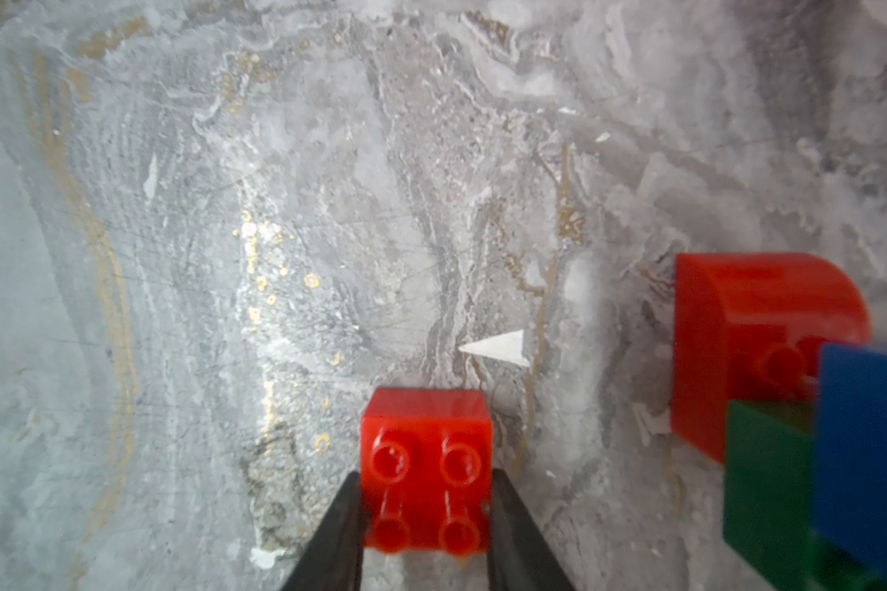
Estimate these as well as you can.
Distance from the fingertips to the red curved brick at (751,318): 87 millimeters.
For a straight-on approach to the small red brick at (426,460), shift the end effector 1 millimeter to the left and 16 millimeters up.
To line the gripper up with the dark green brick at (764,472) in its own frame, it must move 23 millimeters up.
